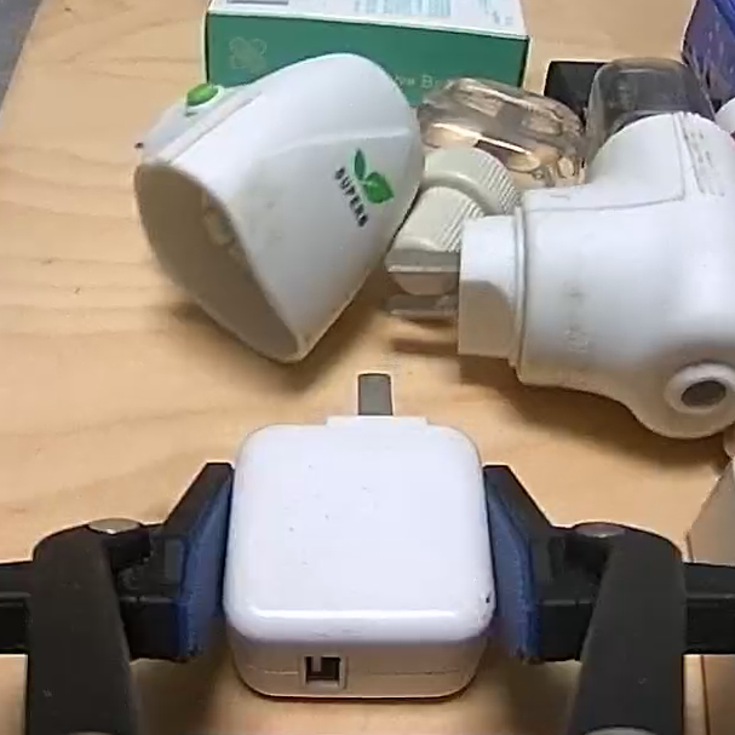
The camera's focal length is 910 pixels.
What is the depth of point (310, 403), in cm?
18.6
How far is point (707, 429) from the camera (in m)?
0.17
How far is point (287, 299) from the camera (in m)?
0.17
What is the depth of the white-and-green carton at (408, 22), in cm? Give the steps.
Real size ≈ 9.6 cm
Edge pixels: (208, 6), (526, 32)
Apparent size = √((526 - 208)² + (32 - 6)²) = 319 px
Depth = focal length × real size / apparent size = 910 × 9.6 / 319 = 27.4 cm
